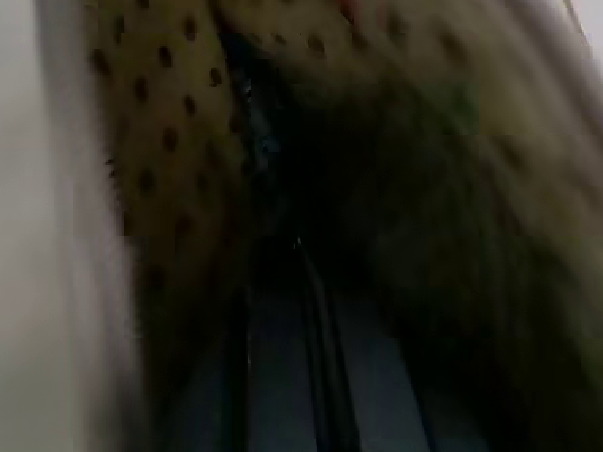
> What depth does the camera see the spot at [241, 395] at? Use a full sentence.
The estimated depth of the spot at [241, 395] from the camera is 6.4cm.
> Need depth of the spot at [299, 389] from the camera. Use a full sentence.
The spot at [299, 389] is at a depth of 6.5cm.
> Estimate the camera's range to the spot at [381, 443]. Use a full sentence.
The distance from the camera to the spot at [381, 443] is 6.1cm.
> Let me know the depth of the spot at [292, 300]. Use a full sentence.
Seen from the camera, the spot at [292, 300] lies at a depth of 7.4cm.
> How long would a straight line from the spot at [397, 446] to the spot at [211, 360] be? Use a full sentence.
The distance separating the spot at [397, 446] and the spot at [211, 360] is roughly 2.1cm.
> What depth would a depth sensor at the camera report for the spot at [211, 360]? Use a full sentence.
The camera's distance to the spot at [211, 360] comes out to 6.7cm.
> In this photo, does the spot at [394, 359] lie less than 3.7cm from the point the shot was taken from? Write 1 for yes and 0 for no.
0
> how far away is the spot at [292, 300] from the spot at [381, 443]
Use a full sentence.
The spot at [292, 300] lies at a distance from the spot at [381, 443] of about 2.0cm.
